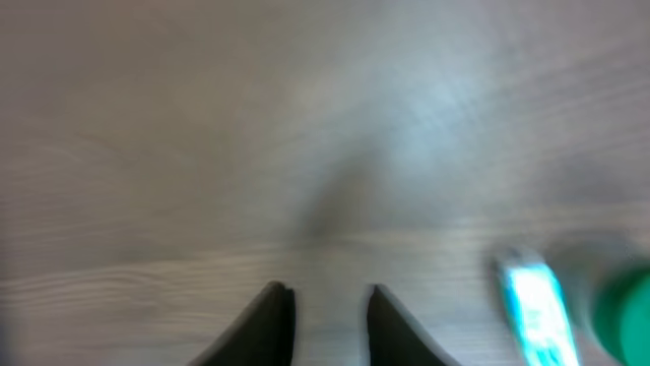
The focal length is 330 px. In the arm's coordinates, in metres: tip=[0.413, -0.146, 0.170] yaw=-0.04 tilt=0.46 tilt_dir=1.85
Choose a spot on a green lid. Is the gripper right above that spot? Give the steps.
Green lid: at (625, 311)
Going straight down, the gripper lands at: (357, 222)
Error right in the picture ~ 0.139 m
Error up in the picture ~ -0.029 m
Picture right, in the arm's axes = (cos(yaw), sin(yaw)) = (cos(-0.04), sin(-0.04)) = (0.999, -0.040)
Picture up, in the arm's axes = (-sin(yaw), cos(yaw)) = (0.040, 0.999)
Move = error right * picture right + error up * picture up = 0.139 * (0.999, -0.040) + (-0.029) * (0.040, 0.999) = (0.138, -0.035) m
Goal = tip + move = (0.413, -0.146) + (0.138, -0.035) = (0.551, -0.181) m
Length of the move = sqrt(0.138**2 + (-0.035)**2) = 0.142 m
Lined up (within 0.02 m)? 0.142 >= 0.02, so no
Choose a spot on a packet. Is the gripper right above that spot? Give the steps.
Packet: at (533, 304)
Going straight down, the gripper lands at: (357, 222)
Error right in the picture ~ 0.114 m
Error up in the picture ~ -0.041 m
Picture right, in the arm's axes = (cos(yaw), sin(yaw)) = (cos(-0.04), sin(-0.04)) = (0.999, -0.040)
Picture up, in the arm's axes = (-sin(yaw), cos(yaw)) = (0.040, 0.999)
Move = error right * picture right + error up * picture up = 0.114 * (0.999, -0.040) + (-0.041) * (0.040, 0.999) = (0.112, -0.046) m
Goal = tip + move = (0.413, -0.146) + (0.112, -0.046) = (0.525, -0.192) m
Length of the move = sqrt(0.112**2 + (-0.046)**2) = 0.121 m
Lined up (within 0.02 m)? 0.121 >= 0.02, so no
